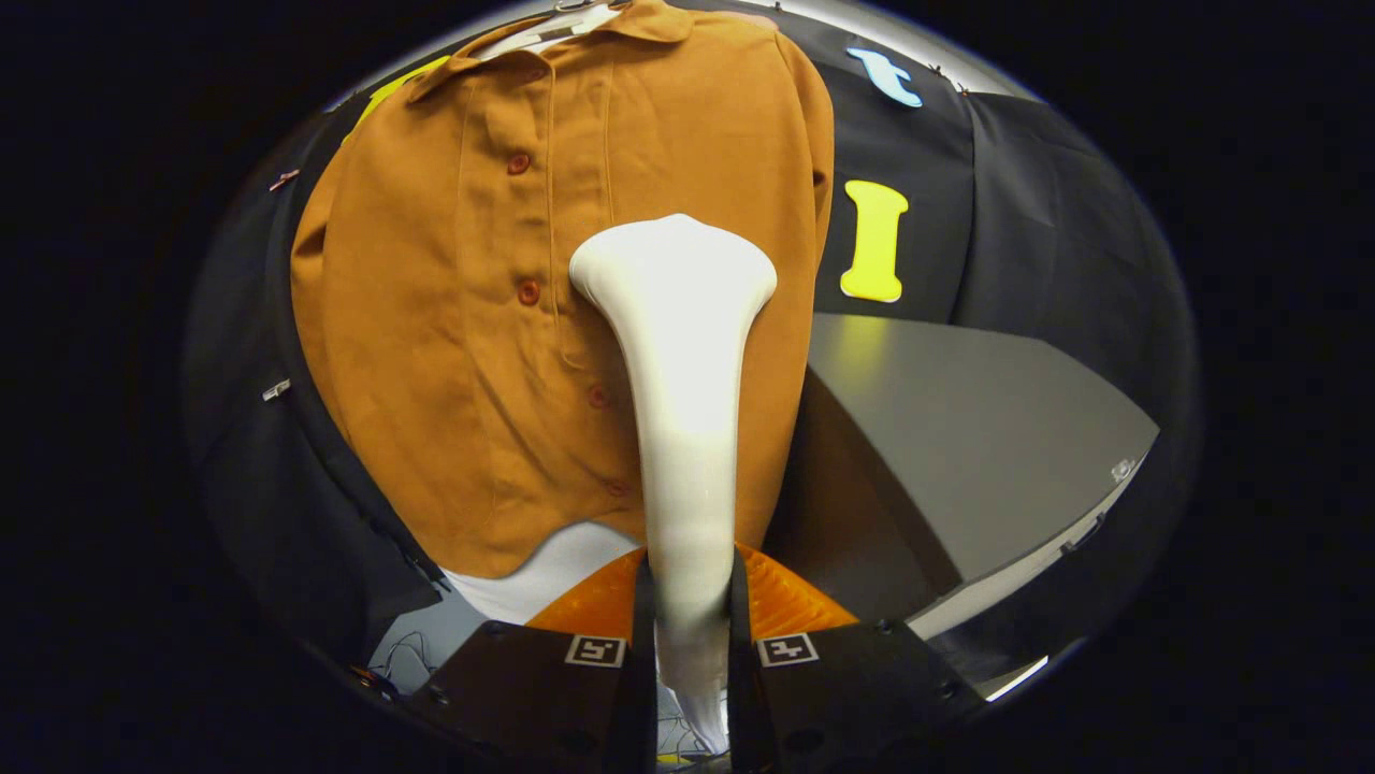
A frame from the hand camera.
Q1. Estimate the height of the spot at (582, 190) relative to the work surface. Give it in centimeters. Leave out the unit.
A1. 11.8

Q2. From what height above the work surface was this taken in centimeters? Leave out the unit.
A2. 8.6

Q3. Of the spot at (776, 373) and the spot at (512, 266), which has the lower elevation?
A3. spot at (776, 373)

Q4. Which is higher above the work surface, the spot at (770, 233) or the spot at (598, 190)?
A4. spot at (598, 190)

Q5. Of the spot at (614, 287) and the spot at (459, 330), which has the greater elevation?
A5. spot at (614, 287)

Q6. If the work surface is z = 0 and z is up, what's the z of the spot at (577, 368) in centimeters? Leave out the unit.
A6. 0.0

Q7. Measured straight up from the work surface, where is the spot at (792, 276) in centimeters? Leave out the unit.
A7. 6.1

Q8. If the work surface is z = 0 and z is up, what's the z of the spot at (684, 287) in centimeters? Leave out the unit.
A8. 6.0

